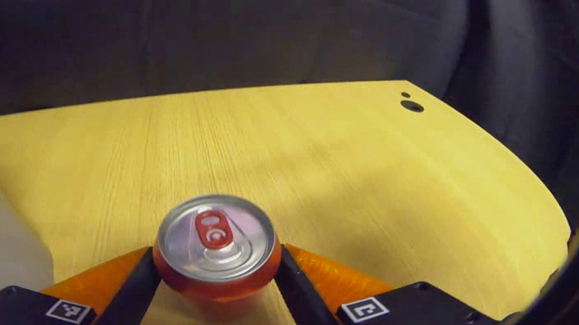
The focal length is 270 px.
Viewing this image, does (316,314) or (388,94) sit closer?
(316,314)

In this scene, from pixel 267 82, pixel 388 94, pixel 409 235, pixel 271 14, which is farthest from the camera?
pixel 388 94

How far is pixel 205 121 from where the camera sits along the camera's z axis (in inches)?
15.12

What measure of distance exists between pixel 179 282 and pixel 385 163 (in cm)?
33.6

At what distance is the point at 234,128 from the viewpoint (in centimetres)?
38.3

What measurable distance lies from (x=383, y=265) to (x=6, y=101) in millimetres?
659

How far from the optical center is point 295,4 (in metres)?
0.375

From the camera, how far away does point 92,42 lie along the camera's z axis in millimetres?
275

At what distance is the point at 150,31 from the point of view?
311 mm

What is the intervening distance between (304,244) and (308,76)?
0.400 m

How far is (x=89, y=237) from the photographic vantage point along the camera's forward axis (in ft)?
0.632

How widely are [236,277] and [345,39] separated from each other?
0.522m

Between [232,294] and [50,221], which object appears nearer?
[232,294]

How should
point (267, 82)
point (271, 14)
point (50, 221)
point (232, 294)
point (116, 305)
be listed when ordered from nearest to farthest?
point (116, 305) < point (232, 294) < point (50, 221) < point (271, 14) < point (267, 82)

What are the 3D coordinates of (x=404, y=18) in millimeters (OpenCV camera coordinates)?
(296, -351, 483)

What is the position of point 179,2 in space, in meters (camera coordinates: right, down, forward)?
(-0.148, -0.269, 0.292)

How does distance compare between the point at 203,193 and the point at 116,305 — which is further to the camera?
the point at 203,193

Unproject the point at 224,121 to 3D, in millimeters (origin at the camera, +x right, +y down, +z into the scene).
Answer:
(-100, -72, 392)

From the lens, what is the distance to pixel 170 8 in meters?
0.295

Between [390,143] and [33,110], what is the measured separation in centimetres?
65.9

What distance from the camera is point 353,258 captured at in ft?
0.795

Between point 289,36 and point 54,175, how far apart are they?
456mm

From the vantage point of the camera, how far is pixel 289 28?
16.15 inches
